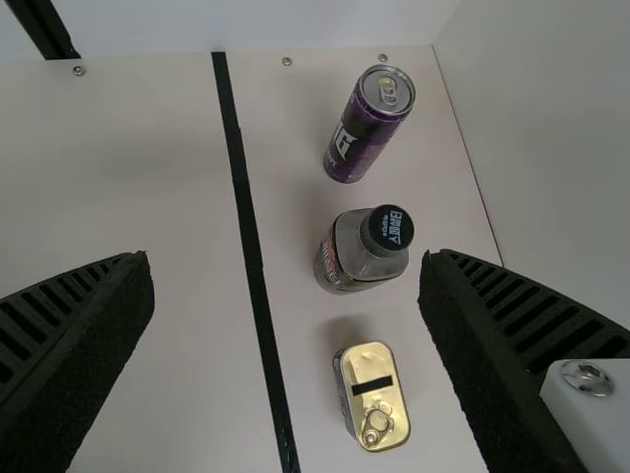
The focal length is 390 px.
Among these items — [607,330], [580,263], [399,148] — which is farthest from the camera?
[399,148]

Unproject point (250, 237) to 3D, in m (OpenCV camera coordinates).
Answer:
(-0.074, 0.001, 0.451)

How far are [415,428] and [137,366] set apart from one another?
30.1 cm

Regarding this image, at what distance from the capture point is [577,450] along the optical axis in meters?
0.054

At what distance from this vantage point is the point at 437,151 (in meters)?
0.533

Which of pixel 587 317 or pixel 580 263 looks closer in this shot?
pixel 587 317

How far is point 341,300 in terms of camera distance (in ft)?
1.478

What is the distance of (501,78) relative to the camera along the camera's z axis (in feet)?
1.534

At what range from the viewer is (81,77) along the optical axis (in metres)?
0.467

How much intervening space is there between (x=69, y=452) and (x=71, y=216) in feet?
1.362

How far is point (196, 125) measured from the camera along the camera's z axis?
477 millimetres

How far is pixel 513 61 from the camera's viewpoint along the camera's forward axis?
44.6cm

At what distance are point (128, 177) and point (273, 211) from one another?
0.169m

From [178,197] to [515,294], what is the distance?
42.0 centimetres

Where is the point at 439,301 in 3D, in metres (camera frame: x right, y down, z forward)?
(0.030, 0.016, 0.096)

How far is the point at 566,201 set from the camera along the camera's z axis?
405 millimetres

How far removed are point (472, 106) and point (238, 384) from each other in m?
0.451

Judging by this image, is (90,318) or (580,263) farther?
(580,263)

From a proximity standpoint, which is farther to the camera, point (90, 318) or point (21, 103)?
point (21, 103)

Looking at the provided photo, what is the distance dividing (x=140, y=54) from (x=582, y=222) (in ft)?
1.780

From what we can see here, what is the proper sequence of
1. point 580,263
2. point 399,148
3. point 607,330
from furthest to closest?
point 399,148
point 580,263
point 607,330

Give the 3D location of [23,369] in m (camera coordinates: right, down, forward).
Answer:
(-0.050, 0.023, 0.066)

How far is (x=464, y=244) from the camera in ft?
1.645
